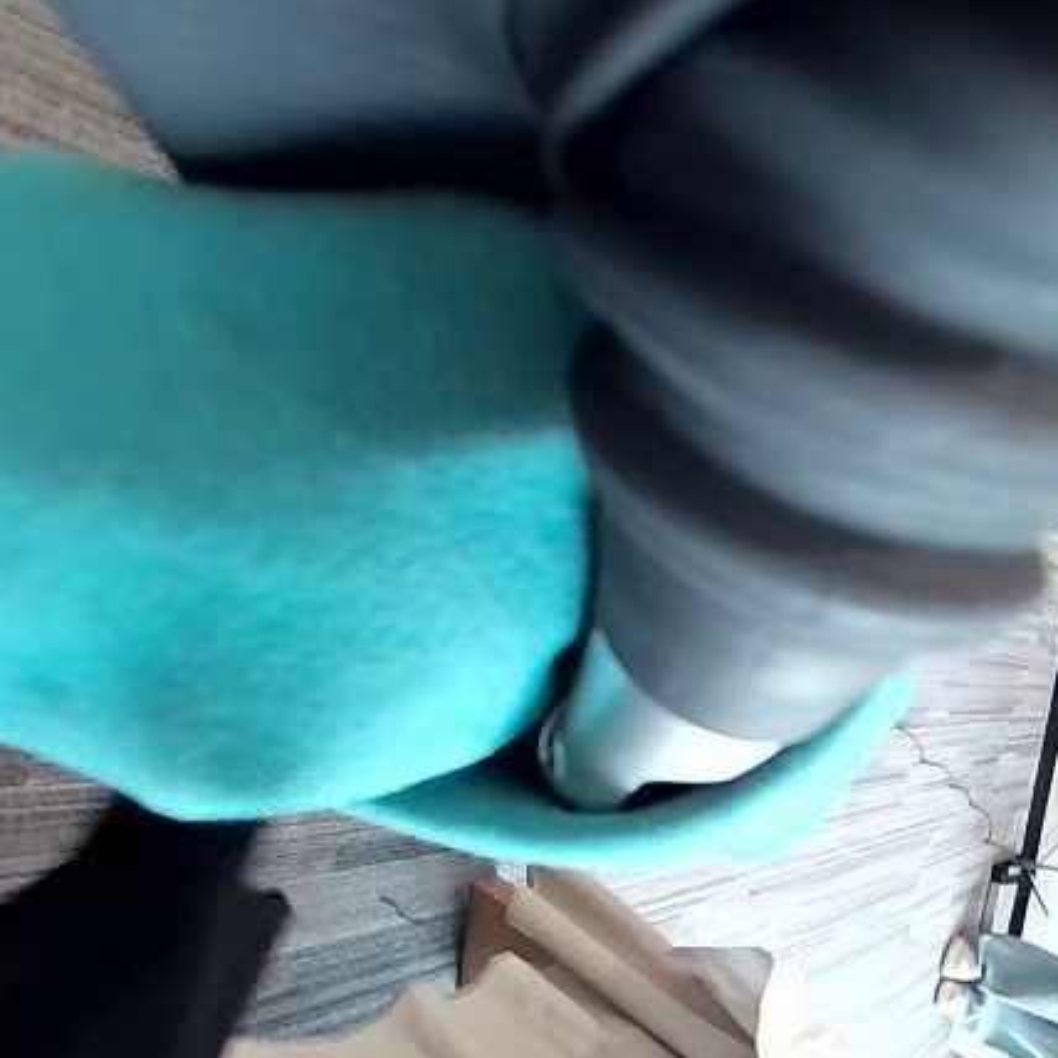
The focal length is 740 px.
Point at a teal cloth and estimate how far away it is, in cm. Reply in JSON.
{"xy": [191, 510], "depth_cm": 7.6}
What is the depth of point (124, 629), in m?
0.084
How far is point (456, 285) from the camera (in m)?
0.074
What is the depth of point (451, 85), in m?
0.059
